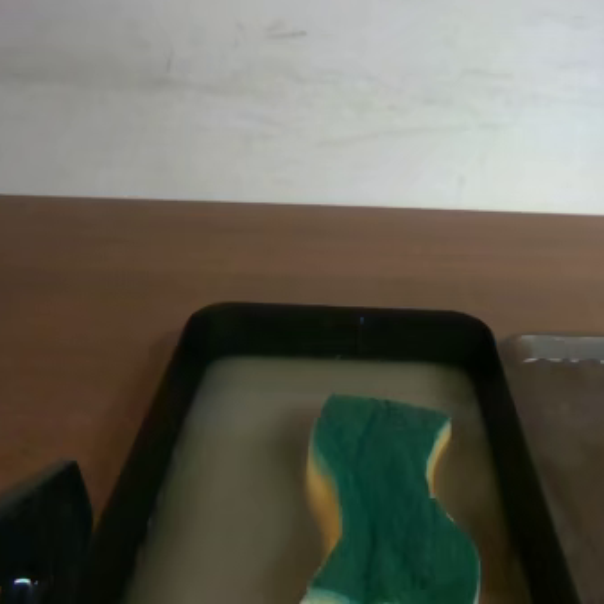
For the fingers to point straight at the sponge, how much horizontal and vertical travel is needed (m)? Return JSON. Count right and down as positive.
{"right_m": 0.009, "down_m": 0.130}
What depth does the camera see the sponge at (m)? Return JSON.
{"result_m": 0.232}
